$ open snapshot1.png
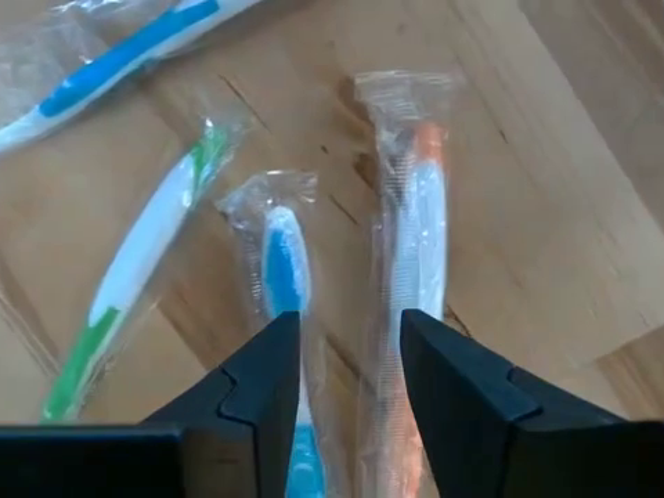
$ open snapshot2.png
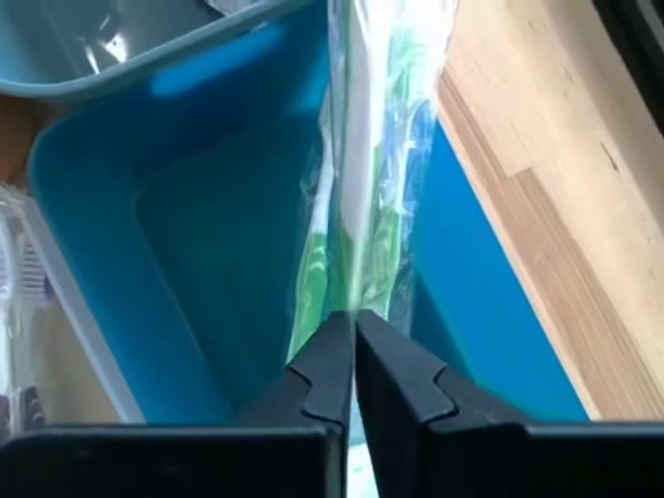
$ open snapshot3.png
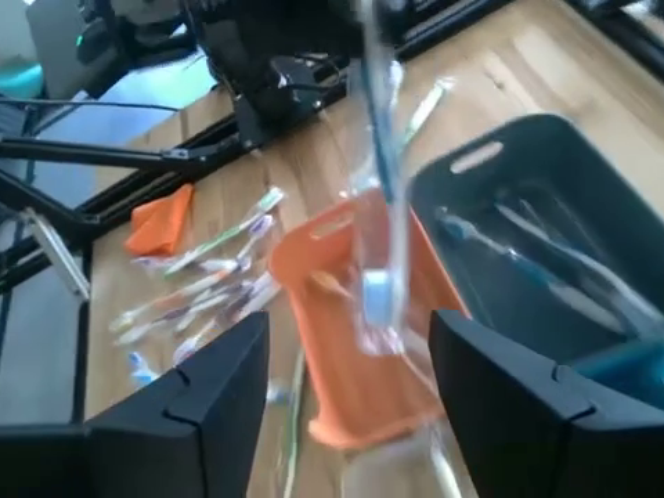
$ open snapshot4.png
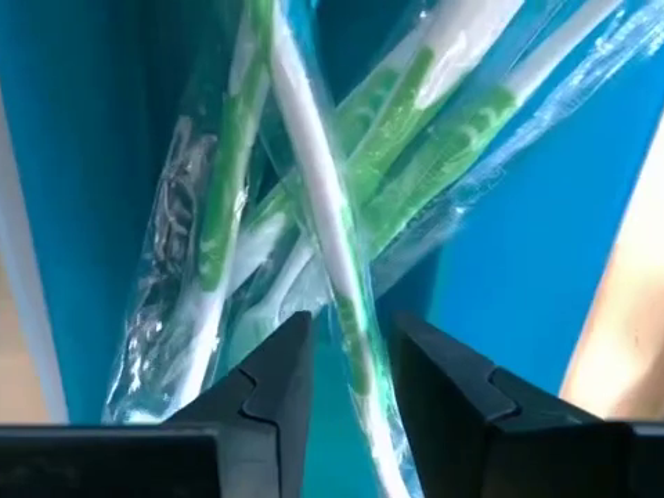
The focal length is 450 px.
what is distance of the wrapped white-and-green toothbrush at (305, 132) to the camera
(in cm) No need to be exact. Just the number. 9
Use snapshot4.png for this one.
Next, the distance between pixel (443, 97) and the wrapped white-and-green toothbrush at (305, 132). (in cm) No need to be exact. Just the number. 3
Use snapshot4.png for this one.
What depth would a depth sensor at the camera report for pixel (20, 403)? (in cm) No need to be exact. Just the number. 16
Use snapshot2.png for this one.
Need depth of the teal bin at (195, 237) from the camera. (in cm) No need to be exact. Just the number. 20
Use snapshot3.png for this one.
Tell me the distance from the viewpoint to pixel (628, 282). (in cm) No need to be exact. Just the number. 36
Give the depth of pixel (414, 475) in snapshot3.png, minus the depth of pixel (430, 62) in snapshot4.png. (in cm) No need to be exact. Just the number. 27
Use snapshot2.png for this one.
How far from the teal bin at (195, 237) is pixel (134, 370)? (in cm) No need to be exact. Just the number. 8
